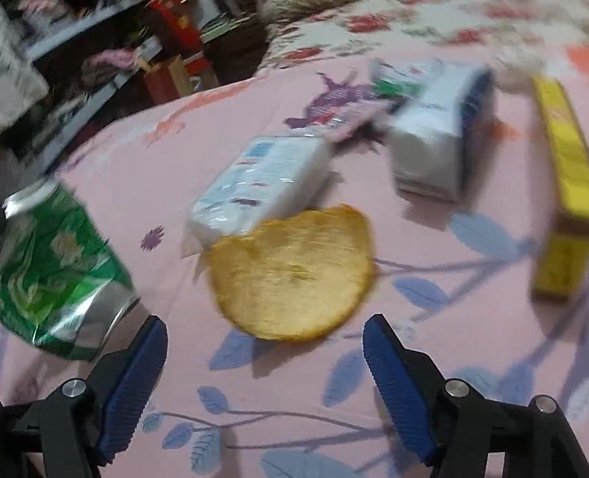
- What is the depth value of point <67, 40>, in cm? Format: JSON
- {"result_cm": 103.9}
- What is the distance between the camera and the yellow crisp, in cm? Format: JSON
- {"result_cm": 16.1}
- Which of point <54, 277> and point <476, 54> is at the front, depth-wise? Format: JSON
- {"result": "point <54, 277>"}
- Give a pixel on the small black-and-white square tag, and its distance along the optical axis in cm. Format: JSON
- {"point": null, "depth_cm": null}
